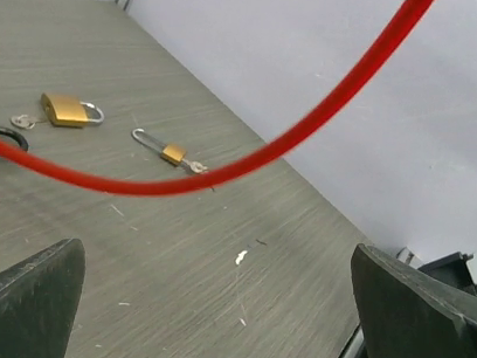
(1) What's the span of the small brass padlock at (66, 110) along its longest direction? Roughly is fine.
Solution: 8 centimeters
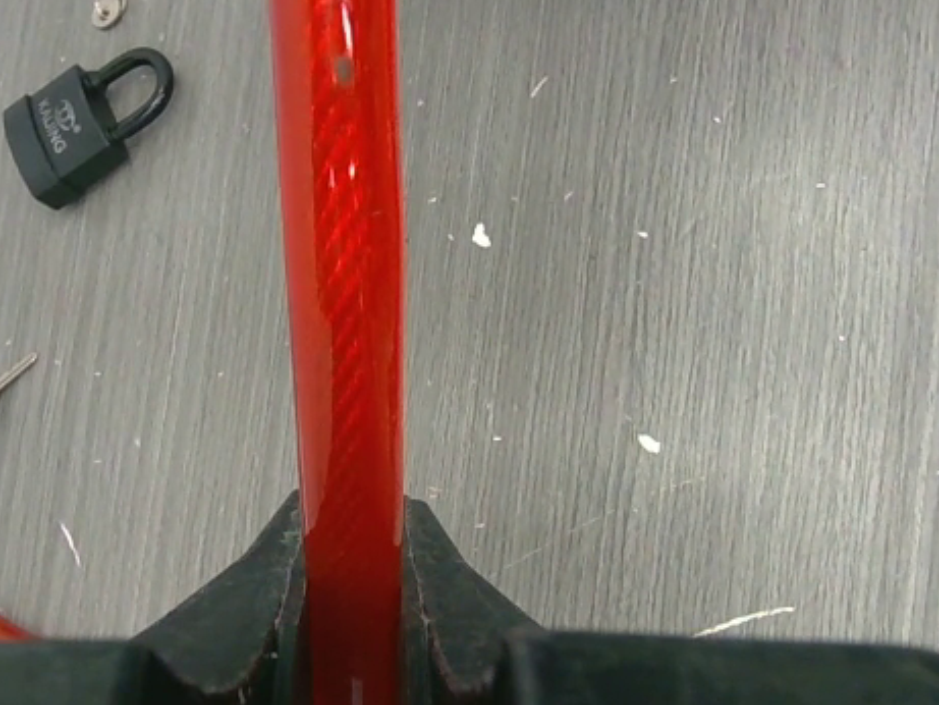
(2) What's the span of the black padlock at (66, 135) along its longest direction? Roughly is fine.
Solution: 9 centimeters
